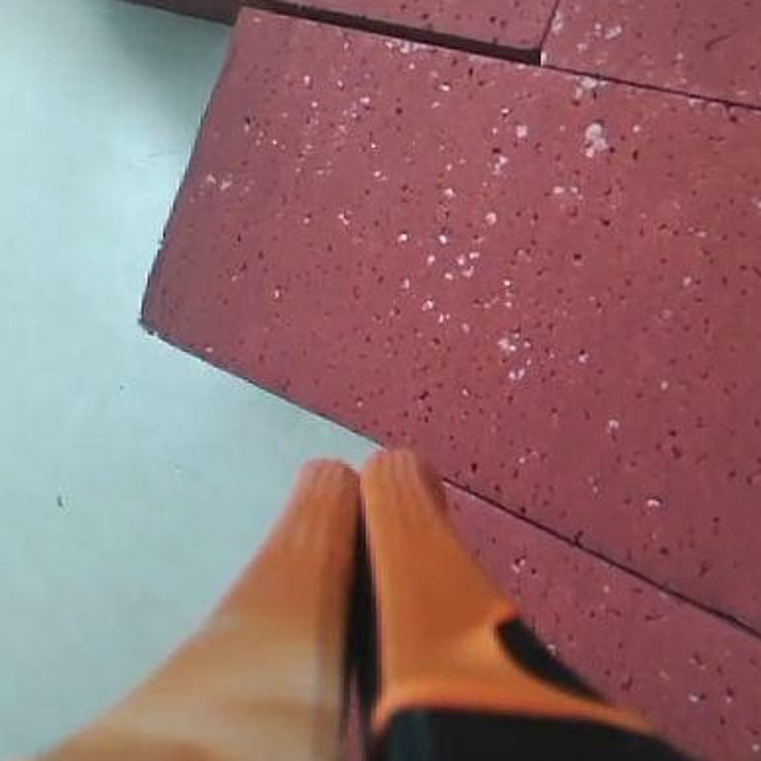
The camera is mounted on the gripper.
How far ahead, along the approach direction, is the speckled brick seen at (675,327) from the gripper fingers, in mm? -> Approx. 121 millimetres
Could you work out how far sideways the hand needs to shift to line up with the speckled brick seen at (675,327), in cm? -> 8 centimetres to the right
